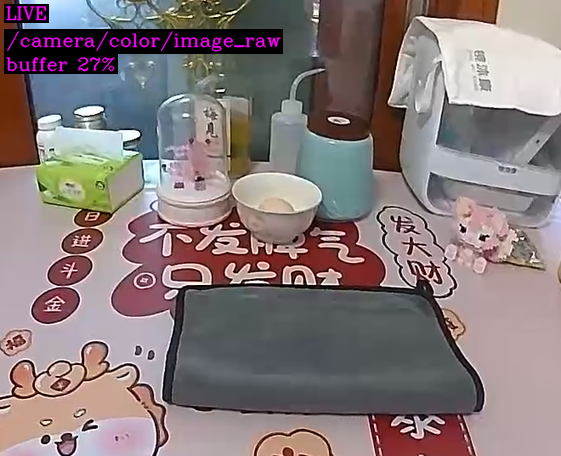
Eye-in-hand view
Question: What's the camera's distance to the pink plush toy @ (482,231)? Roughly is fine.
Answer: 66 cm

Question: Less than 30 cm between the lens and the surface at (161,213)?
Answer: No

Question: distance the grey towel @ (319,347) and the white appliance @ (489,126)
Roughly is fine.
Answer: 45 cm

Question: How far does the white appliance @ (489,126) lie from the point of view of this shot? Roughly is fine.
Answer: 73 cm

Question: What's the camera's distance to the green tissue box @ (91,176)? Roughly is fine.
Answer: 70 cm

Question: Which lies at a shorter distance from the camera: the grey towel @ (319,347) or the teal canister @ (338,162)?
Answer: The grey towel

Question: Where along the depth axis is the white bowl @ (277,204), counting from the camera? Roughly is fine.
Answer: 69 cm

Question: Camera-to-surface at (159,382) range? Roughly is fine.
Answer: 46 cm

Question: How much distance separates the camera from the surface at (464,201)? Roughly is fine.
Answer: 68 cm

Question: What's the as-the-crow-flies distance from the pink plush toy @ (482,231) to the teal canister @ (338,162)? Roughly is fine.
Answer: 21 cm

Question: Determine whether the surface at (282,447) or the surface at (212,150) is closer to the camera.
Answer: The surface at (282,447)

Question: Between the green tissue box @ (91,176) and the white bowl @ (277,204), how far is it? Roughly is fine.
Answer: 26 cm

